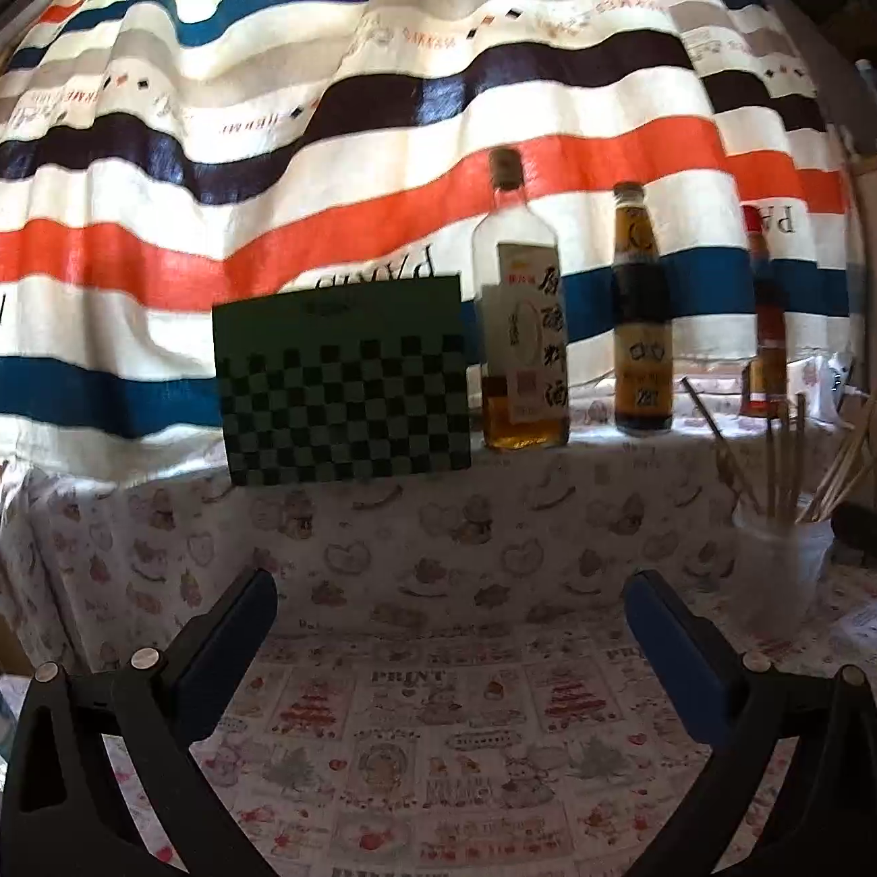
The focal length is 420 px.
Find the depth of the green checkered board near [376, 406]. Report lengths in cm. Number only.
26.5

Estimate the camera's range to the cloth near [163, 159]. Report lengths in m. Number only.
0.259

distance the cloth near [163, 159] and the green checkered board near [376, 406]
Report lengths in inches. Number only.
13.8

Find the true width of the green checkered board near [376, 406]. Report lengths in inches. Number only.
3.5

